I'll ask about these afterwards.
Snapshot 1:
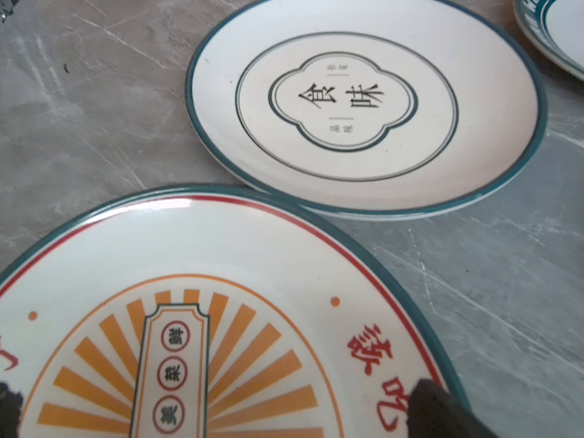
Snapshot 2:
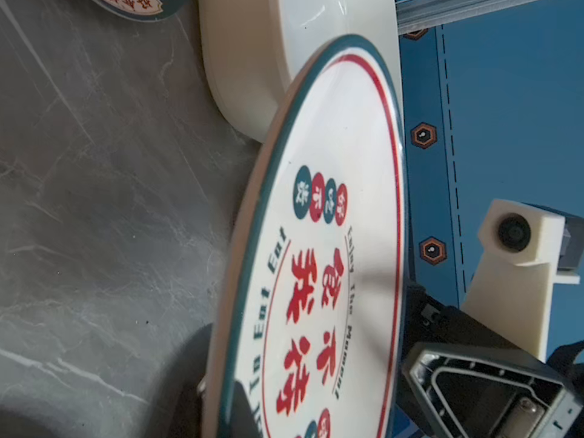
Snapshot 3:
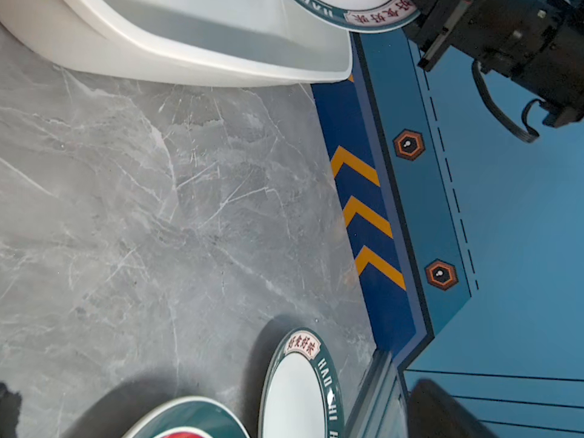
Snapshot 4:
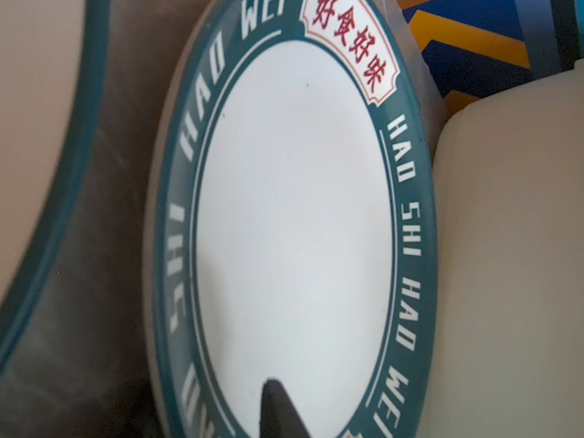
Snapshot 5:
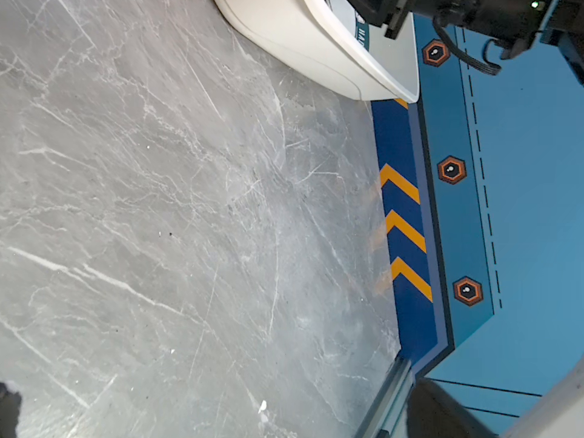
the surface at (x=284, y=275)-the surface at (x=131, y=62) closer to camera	the surface at (x=131, y=62)
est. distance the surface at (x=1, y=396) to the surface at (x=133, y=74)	20 cm
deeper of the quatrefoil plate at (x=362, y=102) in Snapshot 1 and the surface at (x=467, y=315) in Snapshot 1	the quatrefoil plate at (x=362, y=102) in Snapshot 1
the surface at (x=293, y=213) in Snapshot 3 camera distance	52 cm
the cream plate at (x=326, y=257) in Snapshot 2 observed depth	17 cm
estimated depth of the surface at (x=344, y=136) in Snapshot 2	17 cm
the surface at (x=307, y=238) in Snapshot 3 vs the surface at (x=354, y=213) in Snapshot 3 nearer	the surface at (x=307, y=238) in Snapshot 3
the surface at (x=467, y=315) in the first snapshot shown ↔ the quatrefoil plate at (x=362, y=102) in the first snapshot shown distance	13 cm
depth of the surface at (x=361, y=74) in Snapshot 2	17 cm
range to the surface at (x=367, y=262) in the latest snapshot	65 cm
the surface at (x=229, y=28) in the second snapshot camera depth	30 cm
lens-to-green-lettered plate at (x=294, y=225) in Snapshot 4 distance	14 cm
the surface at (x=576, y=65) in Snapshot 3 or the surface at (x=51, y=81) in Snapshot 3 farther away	the surface at (x=576, y=65) in Snapshot 3
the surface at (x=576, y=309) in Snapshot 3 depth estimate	66 cm
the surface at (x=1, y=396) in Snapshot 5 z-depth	8 cm
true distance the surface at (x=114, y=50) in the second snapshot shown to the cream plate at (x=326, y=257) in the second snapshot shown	19 cm
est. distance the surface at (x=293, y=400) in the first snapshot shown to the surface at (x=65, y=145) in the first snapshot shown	20 cm
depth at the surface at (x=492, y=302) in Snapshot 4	21 cm
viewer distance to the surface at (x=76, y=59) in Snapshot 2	22 cm
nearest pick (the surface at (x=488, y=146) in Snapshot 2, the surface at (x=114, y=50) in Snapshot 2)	the surface at (x=114, y=50) in Snapshot 2
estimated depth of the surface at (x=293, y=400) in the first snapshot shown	17 cm
